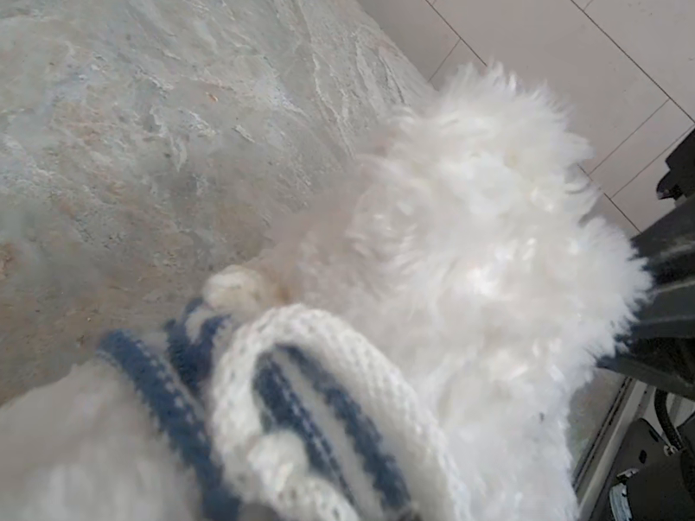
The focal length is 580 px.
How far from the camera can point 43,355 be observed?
0.305 m

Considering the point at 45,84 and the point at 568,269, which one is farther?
the point at 45,84

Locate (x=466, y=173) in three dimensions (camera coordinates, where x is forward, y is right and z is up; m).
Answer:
(0.125, 0.026, 0.018)

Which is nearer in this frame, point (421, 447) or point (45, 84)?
point (421, 447)

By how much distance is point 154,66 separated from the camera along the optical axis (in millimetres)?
472

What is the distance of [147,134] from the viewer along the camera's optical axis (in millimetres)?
426

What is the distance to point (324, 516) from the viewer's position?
0.309 feet

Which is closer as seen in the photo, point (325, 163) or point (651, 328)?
point (651, 328)

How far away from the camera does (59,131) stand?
0.386 metres

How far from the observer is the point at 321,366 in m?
0.104

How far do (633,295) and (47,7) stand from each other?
47.2 cm

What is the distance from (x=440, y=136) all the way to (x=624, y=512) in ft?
1.361

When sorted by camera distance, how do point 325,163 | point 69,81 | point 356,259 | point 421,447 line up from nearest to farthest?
point 421,447 < point 356,259 < point 69,81 < point 325,163

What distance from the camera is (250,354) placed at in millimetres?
102

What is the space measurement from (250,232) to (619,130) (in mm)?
486

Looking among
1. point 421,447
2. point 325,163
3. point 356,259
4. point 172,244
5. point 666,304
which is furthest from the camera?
point 325,163

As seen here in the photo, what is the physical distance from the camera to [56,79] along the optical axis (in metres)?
0.409

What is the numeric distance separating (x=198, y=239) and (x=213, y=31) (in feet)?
0.798

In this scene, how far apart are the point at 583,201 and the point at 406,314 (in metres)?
0.054

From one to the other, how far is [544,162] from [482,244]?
26 millimetres

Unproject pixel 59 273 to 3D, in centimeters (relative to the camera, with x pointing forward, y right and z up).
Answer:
(33.2, -16.3, -0.6)

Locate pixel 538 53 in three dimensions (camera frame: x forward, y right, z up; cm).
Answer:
(70.3, 23.9, 24.2)

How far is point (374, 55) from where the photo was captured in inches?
27.25
